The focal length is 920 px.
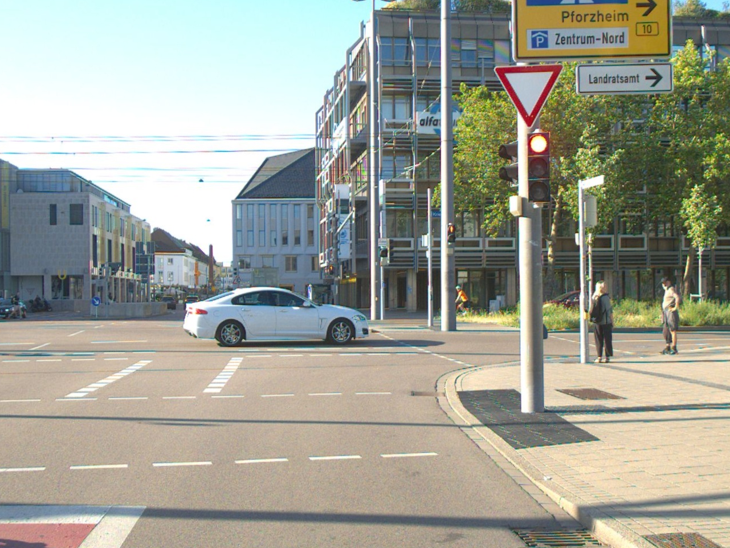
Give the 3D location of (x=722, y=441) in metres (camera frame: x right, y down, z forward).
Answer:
(3.36, 1.50, 8.74)

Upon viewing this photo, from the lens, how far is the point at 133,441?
906cm

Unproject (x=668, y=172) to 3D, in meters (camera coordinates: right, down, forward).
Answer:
(18.77, -5.98, 57.60)

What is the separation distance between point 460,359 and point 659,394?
285 inches

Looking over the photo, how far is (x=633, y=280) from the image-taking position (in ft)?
241

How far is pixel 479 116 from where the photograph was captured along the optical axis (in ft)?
190

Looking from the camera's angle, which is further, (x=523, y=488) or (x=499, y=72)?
(x=499, y=72)

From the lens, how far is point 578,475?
763 centimetres

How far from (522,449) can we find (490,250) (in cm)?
5991

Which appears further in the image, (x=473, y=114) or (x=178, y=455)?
(x=473, y=114)

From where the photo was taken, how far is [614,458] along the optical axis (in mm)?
8110

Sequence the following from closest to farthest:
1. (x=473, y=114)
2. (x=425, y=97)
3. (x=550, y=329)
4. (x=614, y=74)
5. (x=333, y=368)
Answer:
(x=614, y=74) → (x=333, y=368) → (x=550, y=329) → (x=473, y=114) → (x=425, y=97)

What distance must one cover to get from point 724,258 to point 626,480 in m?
67.3

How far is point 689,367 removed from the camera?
667 inches

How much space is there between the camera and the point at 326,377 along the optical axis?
1550cm

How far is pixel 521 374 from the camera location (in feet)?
51.8

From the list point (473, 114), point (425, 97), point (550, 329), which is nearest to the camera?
point (550, 329)

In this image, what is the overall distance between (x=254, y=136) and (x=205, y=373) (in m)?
18.9

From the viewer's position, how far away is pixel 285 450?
8638 mm

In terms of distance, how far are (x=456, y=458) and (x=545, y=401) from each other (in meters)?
3.91

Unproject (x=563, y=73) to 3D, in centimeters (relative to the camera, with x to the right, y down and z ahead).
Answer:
(240, -231, 1126)

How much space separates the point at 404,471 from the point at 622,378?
804 centimetres

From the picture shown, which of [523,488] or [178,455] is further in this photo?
[178,455]
